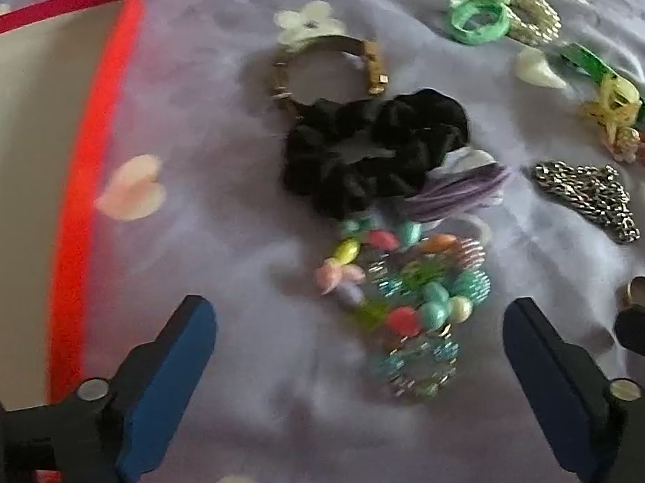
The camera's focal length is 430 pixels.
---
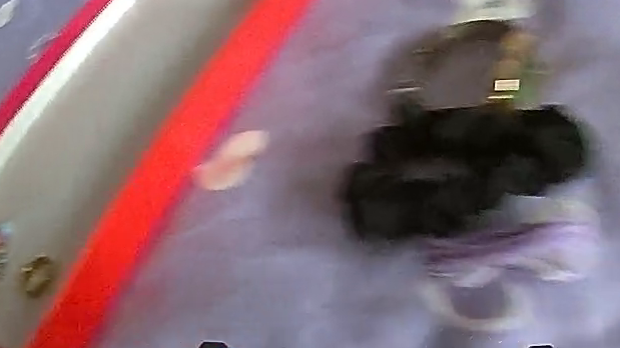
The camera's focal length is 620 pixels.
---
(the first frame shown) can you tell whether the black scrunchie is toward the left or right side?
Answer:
right
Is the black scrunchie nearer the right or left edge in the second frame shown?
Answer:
right
